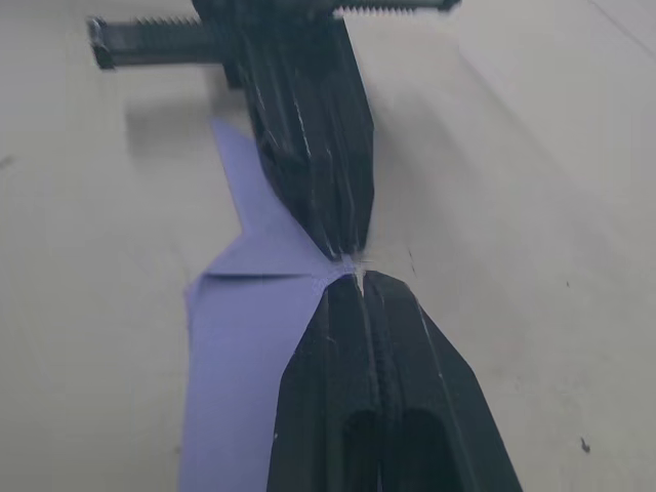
The distance between the lens and the paper at (241,329) is 104 mm.
The distance between the lens and the surface at (326,379) is 62 mm.
The distance between the lens and the surface at (449,248) is 135 mm.
The distance between the lens and the surface at (524,241) is 144 mm.
The distance between the lens and the surface at (481,227) is 144 mm.
